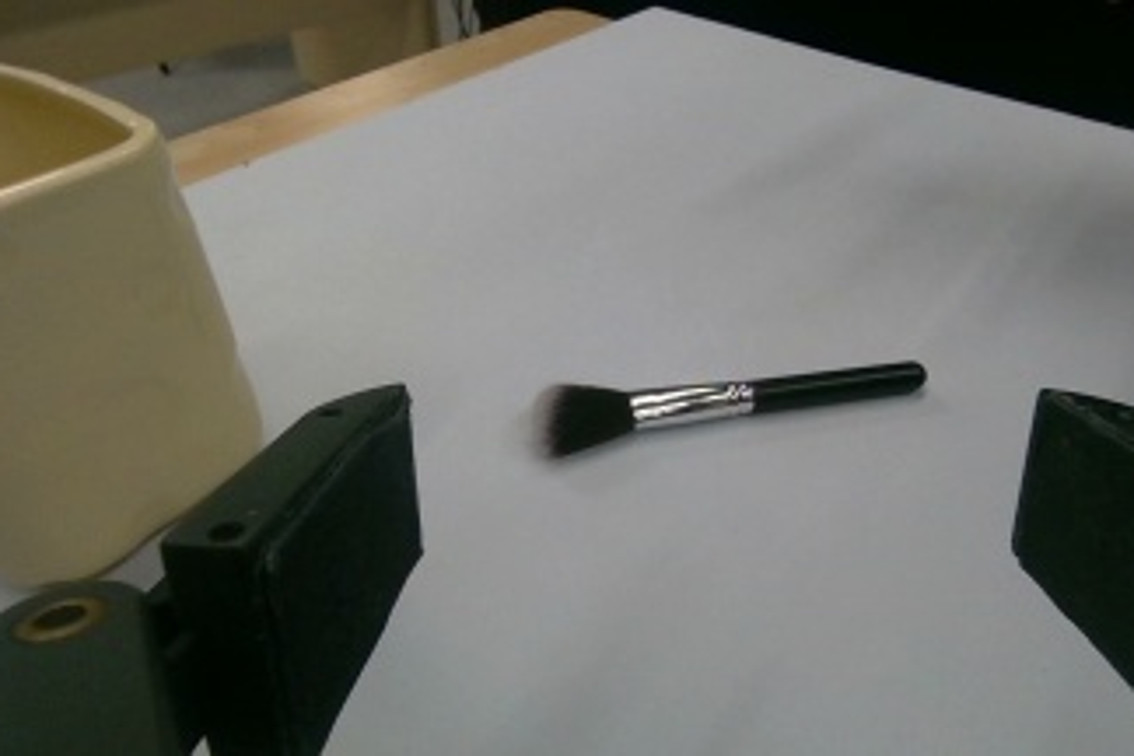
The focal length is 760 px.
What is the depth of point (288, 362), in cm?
29.4
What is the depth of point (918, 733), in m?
0.204
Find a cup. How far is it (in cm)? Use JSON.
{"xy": [82, 411], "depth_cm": 18.7}
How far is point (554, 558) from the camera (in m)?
0.236
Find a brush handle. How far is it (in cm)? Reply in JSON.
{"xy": [883, 379], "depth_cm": 29.4}
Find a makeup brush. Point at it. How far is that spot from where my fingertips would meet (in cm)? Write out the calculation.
Where the fingertips would meet: pixel (708, 433), depth ≈ 11.2 cm
Makeup brush: pixel (593, 414), depth ≈ 26.8 cm
Forward = object depth - fingertip depth = 26.8 - 11.2 = 15.6 cm
Right of the fingertips ≈ -2.7 cm
Down from the fingertips ≈ -0.4 cm
Straight-line distance = sqrt(forward^2 + right^2 + down^2) = sqrt(15.6^2 + (-2.7)^2 + (-0.4)^2) = 15.8 cm
